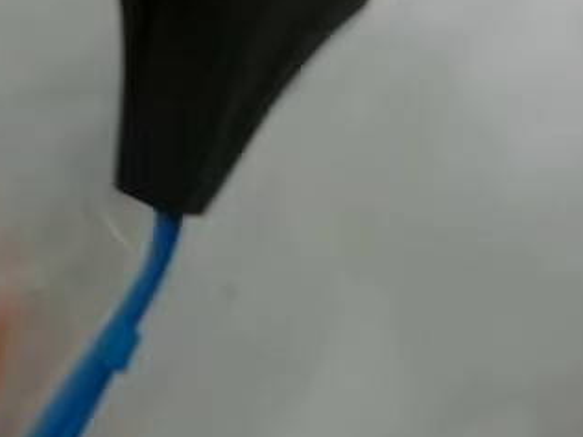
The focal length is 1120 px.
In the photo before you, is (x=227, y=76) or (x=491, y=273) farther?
(x=491, y=273)

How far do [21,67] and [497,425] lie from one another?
238 mm

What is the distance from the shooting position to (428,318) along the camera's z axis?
0.350 metres

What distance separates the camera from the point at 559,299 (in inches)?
13.40

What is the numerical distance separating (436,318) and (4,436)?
0.478ft

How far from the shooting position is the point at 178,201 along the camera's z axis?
0.254 m

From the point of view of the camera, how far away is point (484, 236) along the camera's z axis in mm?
358

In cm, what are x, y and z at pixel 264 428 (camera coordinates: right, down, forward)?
(-0.8, 6.6, 34.6)

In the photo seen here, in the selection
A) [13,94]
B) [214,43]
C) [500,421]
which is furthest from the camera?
[13,94]

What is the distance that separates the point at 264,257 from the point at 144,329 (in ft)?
0.156

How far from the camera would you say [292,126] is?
400 mm

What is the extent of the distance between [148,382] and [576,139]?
0.161m

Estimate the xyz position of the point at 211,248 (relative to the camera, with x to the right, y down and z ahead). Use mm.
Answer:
(-28, 10, 385)

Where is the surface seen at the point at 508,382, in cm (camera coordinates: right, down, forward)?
(6.5, 4.9, 33.2)

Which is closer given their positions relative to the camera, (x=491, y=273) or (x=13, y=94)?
(x=491, y=273)

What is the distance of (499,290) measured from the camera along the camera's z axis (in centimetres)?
34.8

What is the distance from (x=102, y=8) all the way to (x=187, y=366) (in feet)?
0.528

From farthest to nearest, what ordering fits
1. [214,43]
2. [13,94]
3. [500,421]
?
1. [13,94]
2. [500,421]
3. [214,43]

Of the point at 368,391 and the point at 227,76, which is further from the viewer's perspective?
the point at 368,391

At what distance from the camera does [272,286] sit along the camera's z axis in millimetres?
370

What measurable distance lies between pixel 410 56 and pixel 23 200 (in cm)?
15.0

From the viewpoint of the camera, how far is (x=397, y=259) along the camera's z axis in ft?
1.191

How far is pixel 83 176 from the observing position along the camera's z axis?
41.0 cm
